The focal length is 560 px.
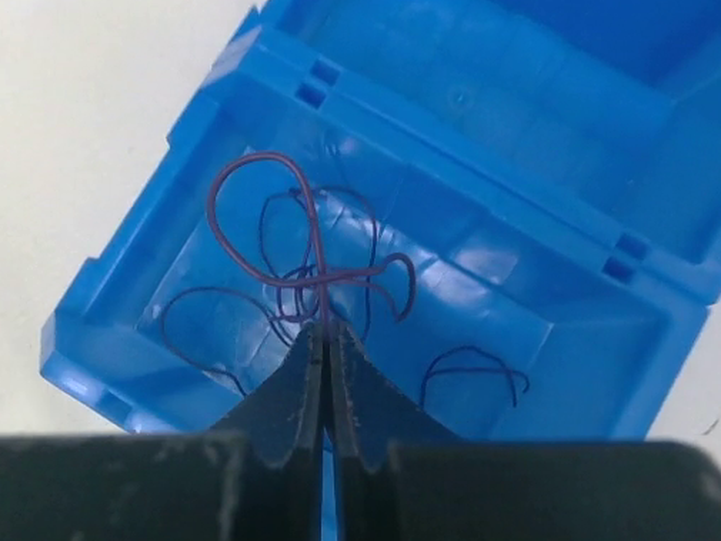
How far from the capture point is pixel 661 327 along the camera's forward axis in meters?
0.213

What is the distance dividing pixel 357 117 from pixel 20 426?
25.7 cm

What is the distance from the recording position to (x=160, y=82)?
1.084 ft

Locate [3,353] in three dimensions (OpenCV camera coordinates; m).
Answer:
(-0.206, 0.048, 0.308)

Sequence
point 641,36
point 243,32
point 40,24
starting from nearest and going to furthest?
1. point 243,32
2. point 641,36
3. point 40,24

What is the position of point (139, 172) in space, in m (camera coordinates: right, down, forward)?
(-0.131, -0.058, 0.323)

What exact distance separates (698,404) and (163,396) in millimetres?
286

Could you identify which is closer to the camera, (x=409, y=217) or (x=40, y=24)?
(x=409, y=217)

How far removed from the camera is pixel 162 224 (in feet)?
0.922

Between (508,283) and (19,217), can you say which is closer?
(508,283)

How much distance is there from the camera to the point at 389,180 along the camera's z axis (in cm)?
24.6

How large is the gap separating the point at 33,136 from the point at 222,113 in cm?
13.5

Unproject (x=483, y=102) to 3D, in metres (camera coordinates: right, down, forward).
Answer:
(0.072, -0.100, 0.333)

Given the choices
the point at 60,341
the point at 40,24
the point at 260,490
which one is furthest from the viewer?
the point at 40,24

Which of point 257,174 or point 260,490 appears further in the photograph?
point 257,174

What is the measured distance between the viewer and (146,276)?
0.292m

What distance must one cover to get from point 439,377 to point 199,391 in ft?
0.425

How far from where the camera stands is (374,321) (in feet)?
1.027

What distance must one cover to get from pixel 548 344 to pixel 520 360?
0.018 meters

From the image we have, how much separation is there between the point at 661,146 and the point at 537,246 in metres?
0.152

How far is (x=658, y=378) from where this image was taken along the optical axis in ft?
0.684

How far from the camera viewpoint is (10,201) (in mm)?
319

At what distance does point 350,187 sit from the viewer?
0.947 ft
